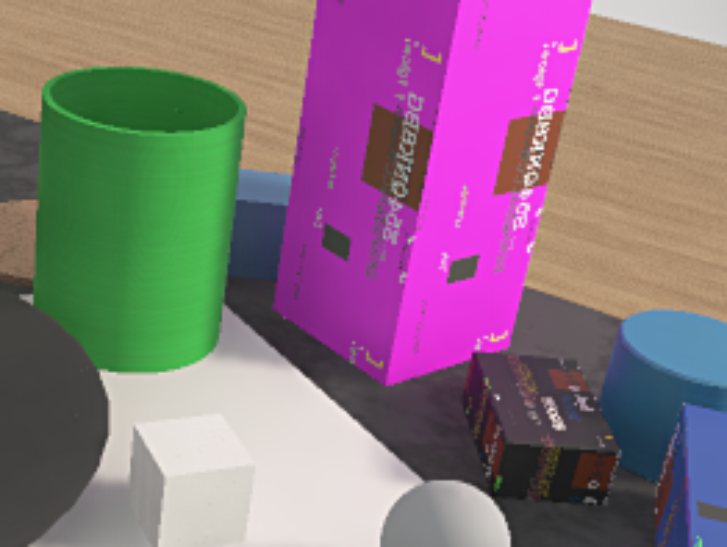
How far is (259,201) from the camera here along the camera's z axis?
0.594m

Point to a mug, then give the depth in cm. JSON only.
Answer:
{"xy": [137, 212], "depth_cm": 48.1}

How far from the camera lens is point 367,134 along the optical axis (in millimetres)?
518

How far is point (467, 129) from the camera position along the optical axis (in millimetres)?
503

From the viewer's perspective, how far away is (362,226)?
53.0 cm

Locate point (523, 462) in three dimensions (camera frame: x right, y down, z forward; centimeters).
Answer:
(5.6, 6.7, 47.2)

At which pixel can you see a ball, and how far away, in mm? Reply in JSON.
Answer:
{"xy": [445, 545], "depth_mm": 390}

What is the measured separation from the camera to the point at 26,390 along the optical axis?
461 millimetres

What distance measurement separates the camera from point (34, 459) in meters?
0.423

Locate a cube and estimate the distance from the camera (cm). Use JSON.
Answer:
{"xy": [190, 484], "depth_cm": 40.5}

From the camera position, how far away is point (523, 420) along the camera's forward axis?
482mm

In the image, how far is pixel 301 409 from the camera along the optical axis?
0.507 meters
